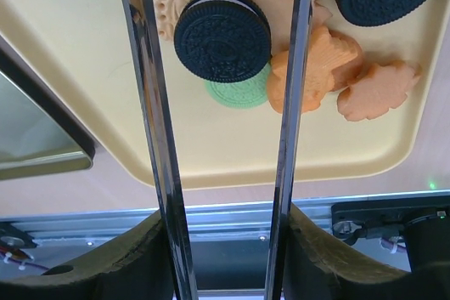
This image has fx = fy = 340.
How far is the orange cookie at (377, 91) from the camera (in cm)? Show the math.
Real size ≈ 4.3 cm
Edge pixels: (345, 117), (410, 66)
Apparent size = sqrt((410 - 345)^2 + (117 - 66)^2) = 83 px
Distance from the camera = focal length * real size / apparent size = 340 * 4.3 / 83 = 17.6 cm
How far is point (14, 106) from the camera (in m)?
0.240
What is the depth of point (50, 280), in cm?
6.2
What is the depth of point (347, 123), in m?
0.231
